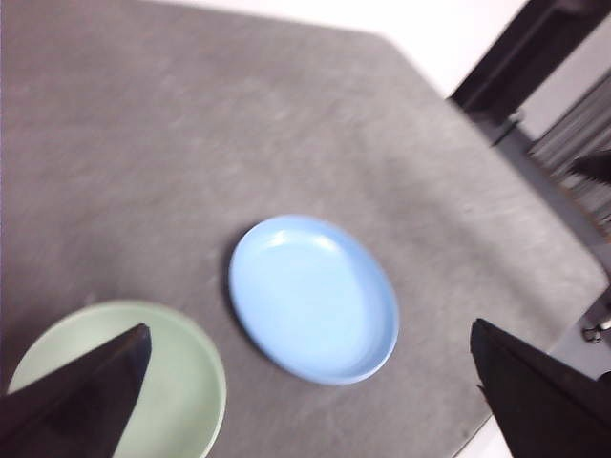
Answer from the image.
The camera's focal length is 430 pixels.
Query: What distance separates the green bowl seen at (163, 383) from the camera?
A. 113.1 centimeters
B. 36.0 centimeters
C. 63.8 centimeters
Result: B. 36.0 centimeters
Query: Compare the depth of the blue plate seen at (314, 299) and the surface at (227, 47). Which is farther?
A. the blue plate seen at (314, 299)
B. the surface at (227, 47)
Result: B. the surface at (227, 47)
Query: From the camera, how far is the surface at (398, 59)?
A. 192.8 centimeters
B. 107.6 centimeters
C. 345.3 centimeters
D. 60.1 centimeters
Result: B. 107.6 centimeters
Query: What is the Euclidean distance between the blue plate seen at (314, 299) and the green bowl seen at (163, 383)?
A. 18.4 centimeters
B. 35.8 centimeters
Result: A. 18.4 centimeters
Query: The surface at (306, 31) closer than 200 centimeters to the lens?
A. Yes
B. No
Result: A. Yes
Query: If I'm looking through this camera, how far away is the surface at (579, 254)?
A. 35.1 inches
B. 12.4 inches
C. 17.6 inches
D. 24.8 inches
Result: A. 35.1 inches
